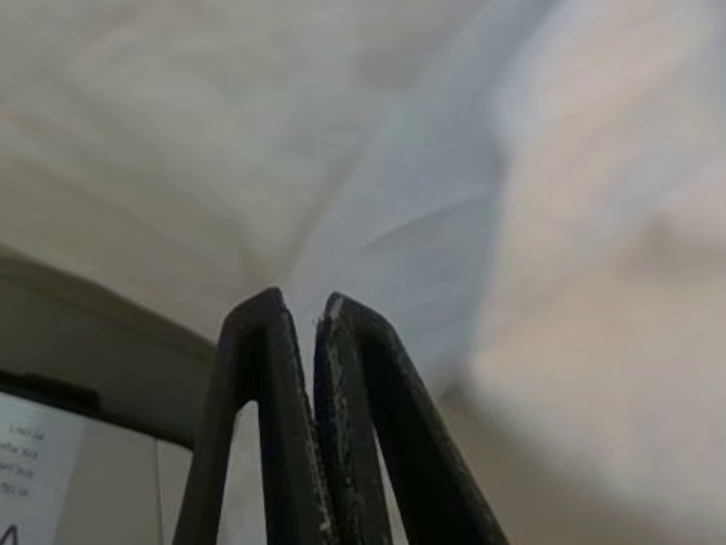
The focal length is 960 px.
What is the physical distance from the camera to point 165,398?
74.9 centimetres

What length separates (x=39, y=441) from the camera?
1.621 ft

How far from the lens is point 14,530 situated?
19.17 inches

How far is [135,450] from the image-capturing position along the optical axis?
19.73 inches
